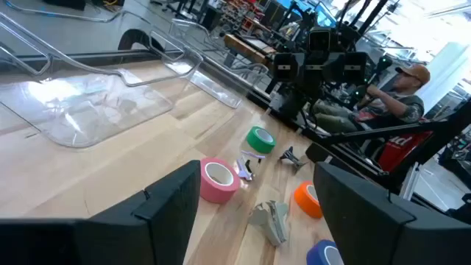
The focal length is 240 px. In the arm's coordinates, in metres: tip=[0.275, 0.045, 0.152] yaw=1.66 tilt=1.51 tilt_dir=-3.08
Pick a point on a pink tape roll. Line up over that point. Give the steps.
Pink tape roll: pixel (219, 177)
Going straight down, the gripper lands: below the image
Error right in the image ≈ 0.032 m
Error up in the image ≈ 0.184 m
Image right, in the arm's axes = (cos(yaw), sin(yaw)) = (cos(1.66), sin(1.66)) = (-0.089, 0.996)
Image up, in the arm's axes = (-sin(yaw), cos(yaw)) = (-0.996, -0.089)
Move = error right × image right + error up × image up = 0.032 × (-0.089, 0.996) + 0.184 × (-0.996, -0.089) = (-0.186, 0.015) m
Target = tip + move = (0.275, 0.045) + (-0.186, 0.015) = (0.089, 0.060) m
Length of the move = √((-0.186)² + 0.015²) = 0.187 m
Lined up before moving (within 0.02 m)? 0.187 ≥ 0.02, so no
